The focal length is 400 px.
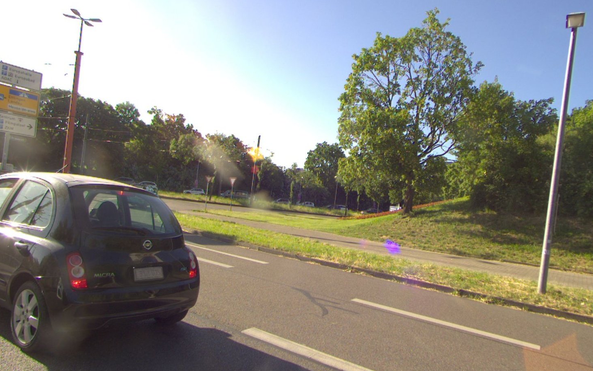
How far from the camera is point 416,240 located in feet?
61.9

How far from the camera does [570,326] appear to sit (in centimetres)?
724

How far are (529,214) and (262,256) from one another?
1486cm

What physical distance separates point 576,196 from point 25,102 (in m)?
27.2

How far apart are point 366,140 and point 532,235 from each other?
8.60 metres

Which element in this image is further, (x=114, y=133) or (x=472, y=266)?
(x=114, y=133)

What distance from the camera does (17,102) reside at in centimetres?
2089

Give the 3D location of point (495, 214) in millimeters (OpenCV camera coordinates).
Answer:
(10165, 1450, 20258)

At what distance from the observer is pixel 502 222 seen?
19.2 metres

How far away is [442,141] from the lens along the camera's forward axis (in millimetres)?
25134

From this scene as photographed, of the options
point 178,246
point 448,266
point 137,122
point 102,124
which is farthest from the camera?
point 137,122

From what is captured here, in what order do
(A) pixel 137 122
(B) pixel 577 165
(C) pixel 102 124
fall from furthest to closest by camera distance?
(A) pixel 137 122, (C) pixel 102 124, (B) pixel 577 165

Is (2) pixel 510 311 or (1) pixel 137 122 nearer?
(2) pixel 510 311

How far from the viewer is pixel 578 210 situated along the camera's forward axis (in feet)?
58.7

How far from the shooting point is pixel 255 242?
42.9ft

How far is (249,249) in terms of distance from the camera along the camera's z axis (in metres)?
12.7

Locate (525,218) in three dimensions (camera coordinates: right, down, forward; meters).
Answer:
(11.03, 1.52, 18.99)

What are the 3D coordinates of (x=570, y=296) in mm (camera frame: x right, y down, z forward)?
(6276, 2442, 8917)

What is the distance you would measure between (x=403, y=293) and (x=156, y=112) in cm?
7571

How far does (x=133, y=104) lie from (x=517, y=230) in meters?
72.0

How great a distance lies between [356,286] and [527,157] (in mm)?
15725

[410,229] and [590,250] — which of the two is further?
[410,229]

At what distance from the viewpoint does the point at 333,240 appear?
18756 mm
